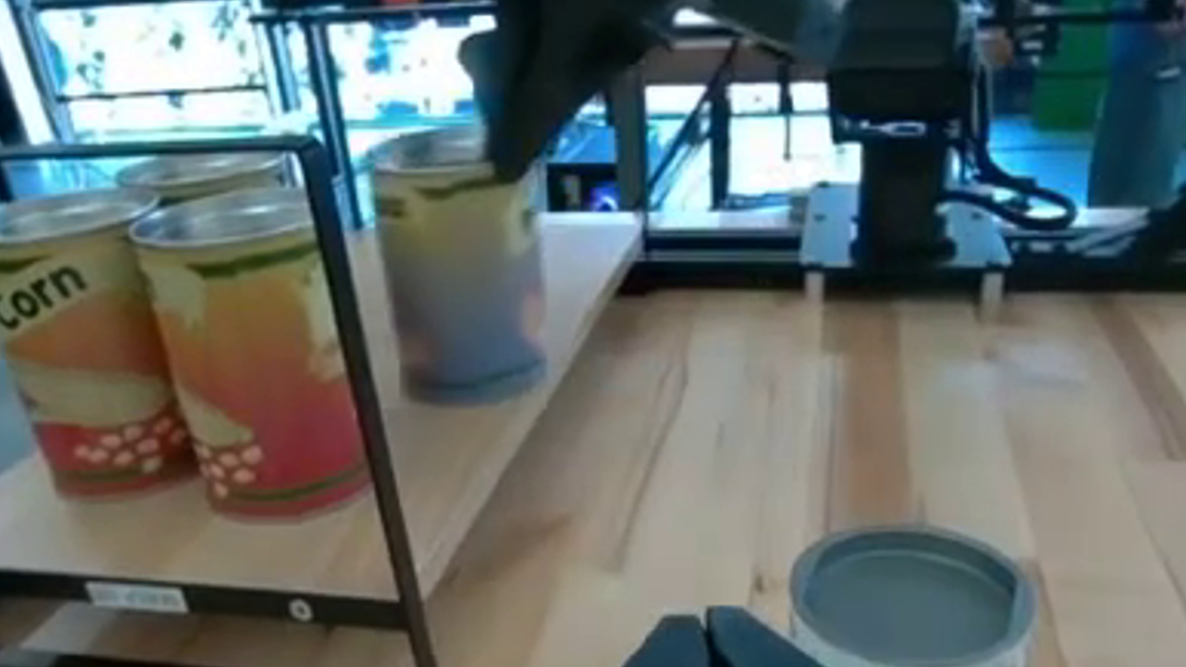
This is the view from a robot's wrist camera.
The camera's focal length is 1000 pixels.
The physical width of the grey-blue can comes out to 2.5 inches.
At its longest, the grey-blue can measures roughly 4.5 inches.
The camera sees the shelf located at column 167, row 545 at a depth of 13.3 inches.
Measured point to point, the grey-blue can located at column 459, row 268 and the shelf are 6.0 inches apart.
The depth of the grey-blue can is 15.7 inches.
